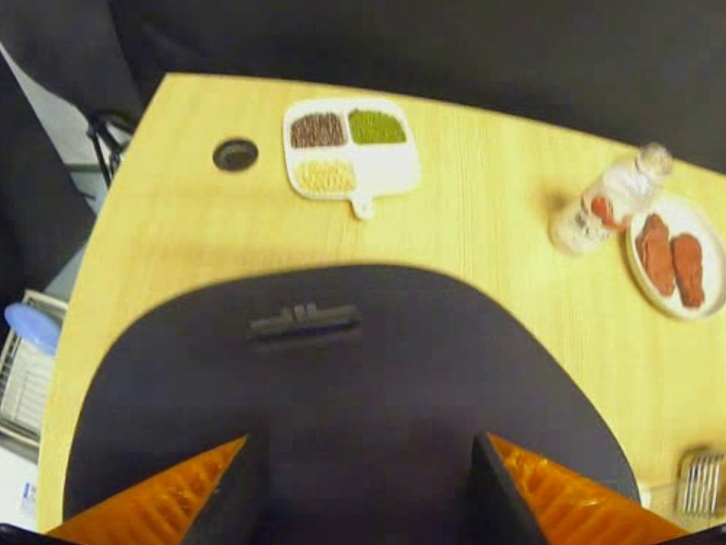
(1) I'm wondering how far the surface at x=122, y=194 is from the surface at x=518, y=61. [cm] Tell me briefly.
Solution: From the surface at x=518, y=61 to the surface at x=122, y=194 it is 53.5 cm.
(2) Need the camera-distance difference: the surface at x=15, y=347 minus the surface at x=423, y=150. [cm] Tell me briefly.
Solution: Depth-wise, the surface at x=15, y=347 exceeds the surface at x=423, y=150 by 31.6 cm.
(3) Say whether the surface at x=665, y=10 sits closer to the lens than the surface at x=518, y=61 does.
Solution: yep
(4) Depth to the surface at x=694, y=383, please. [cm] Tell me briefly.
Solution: The surface at x=694, y=383 has a depth from the camera of 47.7 cm.
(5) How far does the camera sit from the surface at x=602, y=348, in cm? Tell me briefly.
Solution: The depth of the surface at x=602, y=348 is 48.2 cm.
